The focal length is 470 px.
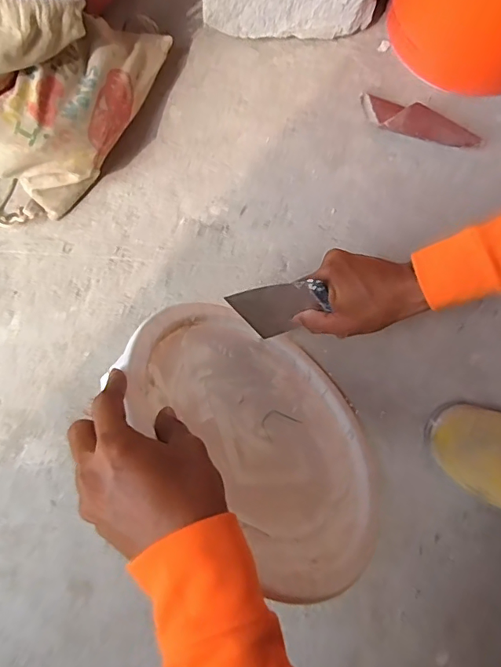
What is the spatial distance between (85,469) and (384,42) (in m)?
0.721

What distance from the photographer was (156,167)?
0.647m

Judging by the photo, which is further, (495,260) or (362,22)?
(362,22)

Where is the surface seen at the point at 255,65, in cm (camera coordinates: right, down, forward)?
(0.8, -39.4, 68.4)

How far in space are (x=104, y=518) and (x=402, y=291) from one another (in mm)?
320

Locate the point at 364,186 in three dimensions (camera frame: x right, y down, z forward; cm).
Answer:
(15.6, -20.2, 63.7)

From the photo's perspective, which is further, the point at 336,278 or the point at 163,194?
the point at 163,194

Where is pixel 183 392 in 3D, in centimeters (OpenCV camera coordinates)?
(-6.1, 5.4, 42.0)

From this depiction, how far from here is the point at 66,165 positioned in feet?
1.874

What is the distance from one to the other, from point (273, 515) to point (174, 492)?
14.1 cm

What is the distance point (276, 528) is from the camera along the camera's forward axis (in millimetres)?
390

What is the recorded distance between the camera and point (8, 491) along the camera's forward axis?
53.8 centimetres

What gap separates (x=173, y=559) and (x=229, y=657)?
5.8cm

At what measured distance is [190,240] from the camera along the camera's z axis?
2.036 feet

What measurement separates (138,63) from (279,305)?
1.278 ft

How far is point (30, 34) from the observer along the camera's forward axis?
48.8cm

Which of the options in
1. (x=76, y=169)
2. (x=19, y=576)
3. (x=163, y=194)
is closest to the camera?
(x=19, y=576)

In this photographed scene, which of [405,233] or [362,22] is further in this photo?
[362,22]

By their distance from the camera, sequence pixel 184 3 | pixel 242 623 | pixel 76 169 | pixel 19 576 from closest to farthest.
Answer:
pixel 242 623 → pixel 19 576 → pixel 76 169 → pixel 184 3

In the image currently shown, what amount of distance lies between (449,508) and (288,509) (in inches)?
9.85

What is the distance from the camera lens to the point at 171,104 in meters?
0.665

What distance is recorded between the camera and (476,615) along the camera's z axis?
0.528 metres

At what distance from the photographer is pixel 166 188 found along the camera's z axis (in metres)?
0.640
